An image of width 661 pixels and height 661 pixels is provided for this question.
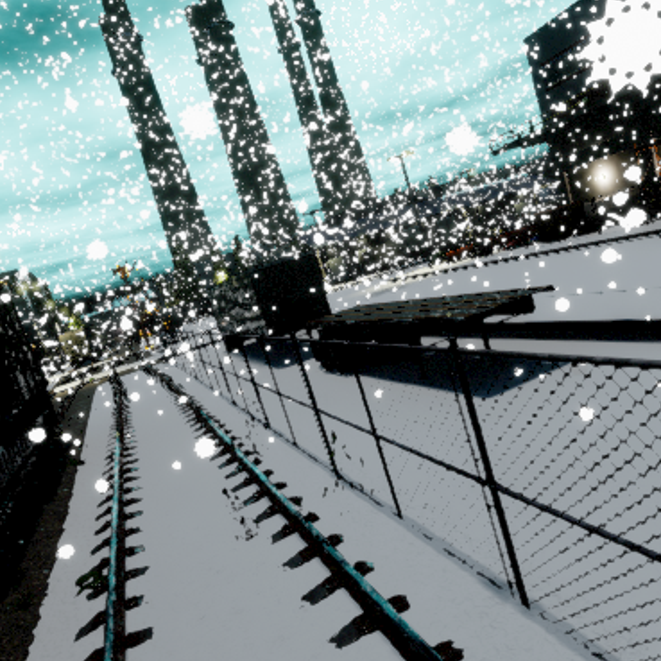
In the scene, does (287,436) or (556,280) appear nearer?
(287,436)

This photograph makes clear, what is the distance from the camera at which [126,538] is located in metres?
8.06

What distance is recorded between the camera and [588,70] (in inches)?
1574

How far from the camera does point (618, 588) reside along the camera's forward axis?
409cm

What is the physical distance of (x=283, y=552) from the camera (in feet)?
20.3

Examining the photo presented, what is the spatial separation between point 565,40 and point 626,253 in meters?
25.4

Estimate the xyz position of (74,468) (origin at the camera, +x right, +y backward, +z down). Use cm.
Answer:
(-625, -1432, 342)

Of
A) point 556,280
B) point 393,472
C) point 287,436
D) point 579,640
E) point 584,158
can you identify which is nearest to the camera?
point 579,640

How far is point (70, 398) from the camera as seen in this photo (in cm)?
3110

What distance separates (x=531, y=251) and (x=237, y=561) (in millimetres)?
32945

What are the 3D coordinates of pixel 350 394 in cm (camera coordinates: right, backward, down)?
(53, -1446, 167)

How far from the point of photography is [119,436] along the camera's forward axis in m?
15.2

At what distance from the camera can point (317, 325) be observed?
1865 cm

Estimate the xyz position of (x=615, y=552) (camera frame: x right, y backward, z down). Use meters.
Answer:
(2.35, -4.54, 1.84)

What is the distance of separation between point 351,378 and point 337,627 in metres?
11.8

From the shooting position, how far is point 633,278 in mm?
17135

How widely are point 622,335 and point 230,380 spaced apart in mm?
14984

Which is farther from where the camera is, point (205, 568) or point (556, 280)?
point (556, 280)

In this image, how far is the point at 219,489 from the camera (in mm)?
8952

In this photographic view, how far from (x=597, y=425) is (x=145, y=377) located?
2677 cm

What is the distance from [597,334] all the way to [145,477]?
10.2 meters

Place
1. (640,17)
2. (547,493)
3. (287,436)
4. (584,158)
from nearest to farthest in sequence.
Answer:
1. (640,17)
2. (547,493)
3. (287,436)
4. (584,158)

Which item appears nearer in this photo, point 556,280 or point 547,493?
point 547,493
